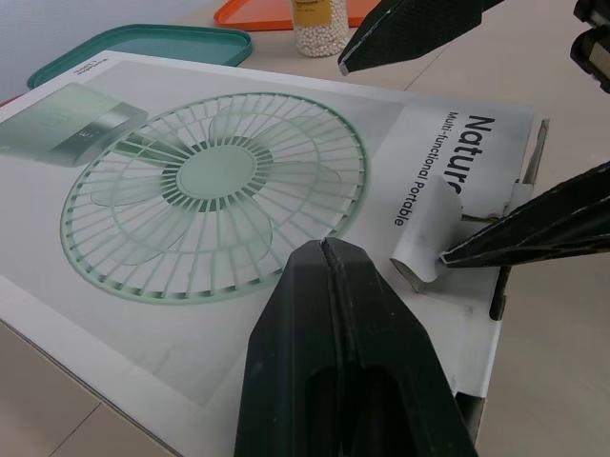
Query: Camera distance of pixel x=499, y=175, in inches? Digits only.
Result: 4.8
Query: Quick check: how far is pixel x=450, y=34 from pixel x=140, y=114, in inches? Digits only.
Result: 5.2
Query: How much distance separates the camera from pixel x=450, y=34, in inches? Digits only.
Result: 5.3
